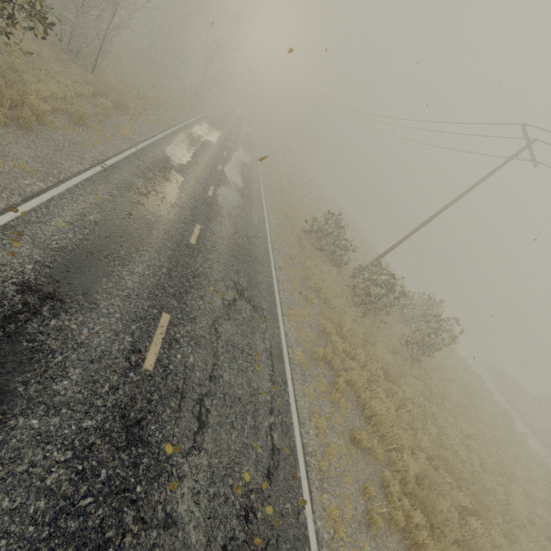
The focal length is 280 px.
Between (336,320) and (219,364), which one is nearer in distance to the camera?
(219,364)

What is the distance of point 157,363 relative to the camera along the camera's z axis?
207 inches

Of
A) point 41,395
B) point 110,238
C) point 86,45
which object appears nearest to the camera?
point 41,395

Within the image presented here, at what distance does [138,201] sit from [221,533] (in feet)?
29.0

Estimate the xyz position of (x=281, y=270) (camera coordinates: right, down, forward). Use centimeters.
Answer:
(30, -22, 1287)

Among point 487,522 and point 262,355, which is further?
point 487,522

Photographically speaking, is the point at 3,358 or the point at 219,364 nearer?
the point at 3,358

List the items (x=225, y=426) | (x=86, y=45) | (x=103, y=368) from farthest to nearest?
(x=86, y=45) → (x=225, y=426) → (x=103, y=368)

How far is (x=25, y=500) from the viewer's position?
308 cm

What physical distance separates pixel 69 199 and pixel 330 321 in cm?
950

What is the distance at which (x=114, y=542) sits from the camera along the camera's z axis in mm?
3266

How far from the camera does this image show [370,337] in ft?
42.1

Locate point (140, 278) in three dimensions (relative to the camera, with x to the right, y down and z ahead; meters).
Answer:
(-3.23, 0.07, 6.60)

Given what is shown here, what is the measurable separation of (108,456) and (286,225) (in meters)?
15.3

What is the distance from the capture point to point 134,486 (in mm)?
3748

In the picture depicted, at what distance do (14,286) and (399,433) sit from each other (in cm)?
1029

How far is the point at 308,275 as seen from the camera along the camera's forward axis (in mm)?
14180

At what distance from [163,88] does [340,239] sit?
2110cm

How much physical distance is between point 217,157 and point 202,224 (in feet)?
35.9

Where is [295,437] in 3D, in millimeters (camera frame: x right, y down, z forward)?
(455, 3647, 6191)
